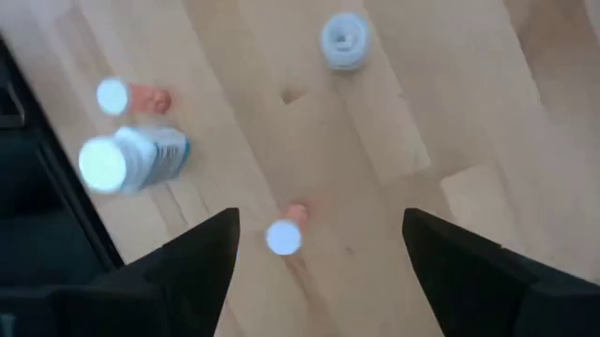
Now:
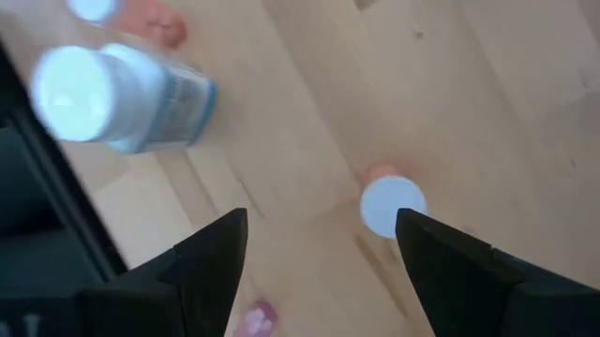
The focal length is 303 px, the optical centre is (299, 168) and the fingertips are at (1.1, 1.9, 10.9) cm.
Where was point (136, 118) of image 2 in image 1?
[139, 176]
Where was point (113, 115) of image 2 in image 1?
[125, 176]
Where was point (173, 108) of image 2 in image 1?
[161, 164]
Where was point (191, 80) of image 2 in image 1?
[172, 145]
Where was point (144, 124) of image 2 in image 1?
[143, 177]
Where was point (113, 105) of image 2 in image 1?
[125, 171]
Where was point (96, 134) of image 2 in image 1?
[115, 189]
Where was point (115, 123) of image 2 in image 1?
[126, 179]
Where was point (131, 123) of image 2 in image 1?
[136, 178]
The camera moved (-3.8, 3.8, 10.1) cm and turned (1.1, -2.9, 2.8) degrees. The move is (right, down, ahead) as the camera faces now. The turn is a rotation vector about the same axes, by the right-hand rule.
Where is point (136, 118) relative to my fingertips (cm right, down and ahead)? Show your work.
Same point in image 1: (139, 176)
Lens distortion: small
With the camera's turn undone = (139, 176) rotated by (-1.1, 2.9, -2.8) degrees = (159, 189)
Disparity in y = 189 − 118 = 71 px
Pixels from centre = 189 − 168 = 21 px
Depth = (focal length × move down − pixels from centre × move ahead) ÷ disparity = (303 × 3.8 − 21 × 10.1) ÷ 71 = (1151.4 − 212.1) ÷ 71 = 939.3 ÷ 71 = 13.2 cm
Right of the camera = (x − centre x) × depth ÷ focal length = (136 − 299) × 13.2 ÷ 303 = -7.1 cm
Down from the camera = (y − centre y) × depth ÷ focal length = (118 − 168) × 13.2 ÷ 303 = -2.2 cm
From the fingertips = (right, down, depth) − fingertips = (-7.1, -2.2, 13.2) − (1.1, 1.9, 10.9) = (-8.2, -4.1, 2.3) cm
Between the fingers? no
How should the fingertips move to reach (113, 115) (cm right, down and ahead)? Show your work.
Same point in image 1: (125, 176)
Lens distortion: small
With the camera's turn undone = (125, 176) rotated by (-1.1, 2.9, -2.8) degrees = (145, 189)
Disparity in y = 189 − 115 = 74 px
Pixels from centre = 189 − 168 = 21 px
Depth = (focal length × move down − pixels from centre × move ahead) ÷ disparity = (303 × 3.8 − 21 × 10.1) ÷ 74 = (1151.4 − 212.1) ÷ 74 = 939.3 ÷ 74 = 12.7 cm
Right of the camera = (x − centre x) × depth ÷ focal length = (113 − 299) × 12.7 ÷ 303 = -7.8 cm
Down from the camera = (y − centre y) × depth ÷ focal length = (115 − 168) × 12.7 ÷ 303 = -2.2 cm
From the fingertips = (right, down, depth) − fingertips = (-7.8, -2.2, 12.7) − (1.1, 1.9, 10.9) = (-8.9, -4.1, 1.8) cm
Between the fingers? no
